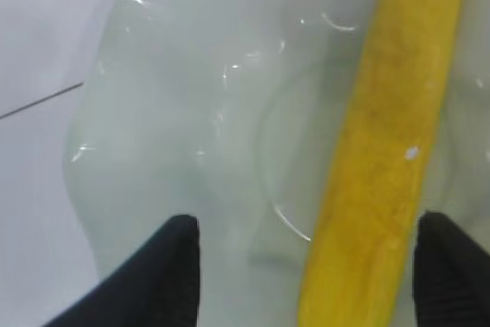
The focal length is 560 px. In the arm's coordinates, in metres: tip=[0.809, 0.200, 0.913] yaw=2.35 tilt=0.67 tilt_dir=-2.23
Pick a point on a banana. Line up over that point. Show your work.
Banana: pixel (393, 137)
Spot straight below the gripper: (324, 261)
Gap right in the picture ≈ 0.025 m
Gap up in the picture ≈ 0.045 m
Picture right, in the arm's axes = (cos(yaw), sin(yaw)) = (cos(2.35), sin(2.35)) = (-0.703, 0.711)
Picture up, in the arm's axes = (-sin(yaw), cos(yaw)) = (-0.711, -0.703)
Move = gap right * picture right + gap up * picture up = 0.025 * (-0.703, 0.711) + 0.045 * (-0.711, -0.703) = (-0.050, -0.014) m
New position = tip + move = (0.809, 0.200) + (-0.050, -0.014) = (0.759, 0.186) m
Length of the move = sqrt((-0.050)^2 + (-0.014)^2) = 0.052 m
Lined up to begin with (within 0.02 m)? 0.052 >= 0.02, so no
